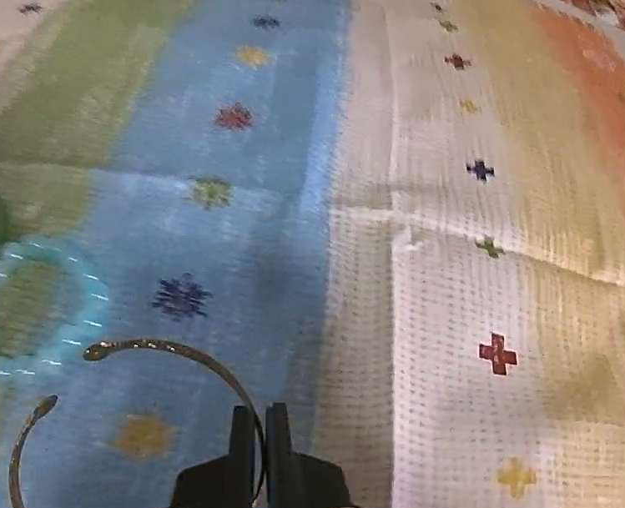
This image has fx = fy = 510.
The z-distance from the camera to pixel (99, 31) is 323mm.
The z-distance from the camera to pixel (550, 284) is 246mm.
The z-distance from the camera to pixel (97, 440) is 164mm.
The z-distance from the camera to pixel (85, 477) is 154mm.
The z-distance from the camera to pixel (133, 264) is 211mm.
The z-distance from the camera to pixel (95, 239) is 216mm.
